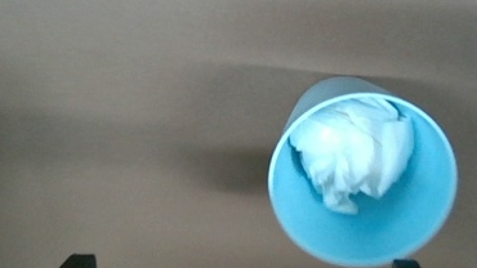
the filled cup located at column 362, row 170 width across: 92 mm
